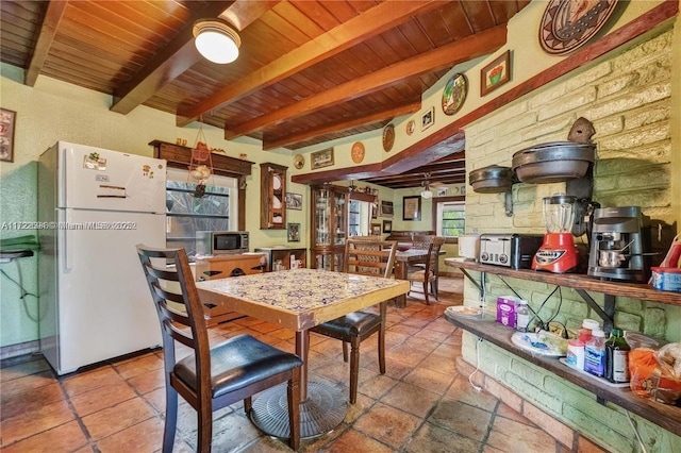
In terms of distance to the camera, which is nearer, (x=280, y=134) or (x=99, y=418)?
(x=99, y=418)

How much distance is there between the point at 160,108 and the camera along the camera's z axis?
3.16 m

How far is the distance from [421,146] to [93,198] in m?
2.84

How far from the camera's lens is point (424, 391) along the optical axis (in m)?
1.91

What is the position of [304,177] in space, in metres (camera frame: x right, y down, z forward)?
(-0.58, -0.81, 4.60)

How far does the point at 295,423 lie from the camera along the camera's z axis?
1.34m

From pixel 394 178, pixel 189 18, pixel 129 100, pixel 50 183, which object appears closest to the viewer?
pixel 189 18

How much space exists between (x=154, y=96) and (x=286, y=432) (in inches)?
126

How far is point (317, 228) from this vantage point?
197 inches

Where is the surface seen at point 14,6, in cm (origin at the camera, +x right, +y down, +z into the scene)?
(-199, -134, 173)

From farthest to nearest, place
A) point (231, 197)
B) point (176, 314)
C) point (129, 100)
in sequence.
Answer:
point (231, 197)
point (129, 100)
point (176, 314)

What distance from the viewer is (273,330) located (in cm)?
304

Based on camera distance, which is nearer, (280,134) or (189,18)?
(189,18)

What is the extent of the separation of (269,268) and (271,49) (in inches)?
109

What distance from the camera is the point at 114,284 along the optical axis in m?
2.29

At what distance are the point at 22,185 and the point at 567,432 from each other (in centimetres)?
420

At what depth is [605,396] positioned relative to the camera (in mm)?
1021

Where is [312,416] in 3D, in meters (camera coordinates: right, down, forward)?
(-0.16, 1.08, 1.61)

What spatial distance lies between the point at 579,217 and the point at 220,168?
11.8 ft

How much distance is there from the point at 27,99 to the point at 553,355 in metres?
4.17

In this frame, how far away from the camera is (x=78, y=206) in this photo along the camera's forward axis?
210 cm

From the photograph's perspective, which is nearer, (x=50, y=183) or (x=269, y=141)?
(x=50, y=183)

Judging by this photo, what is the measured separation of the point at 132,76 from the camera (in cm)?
246
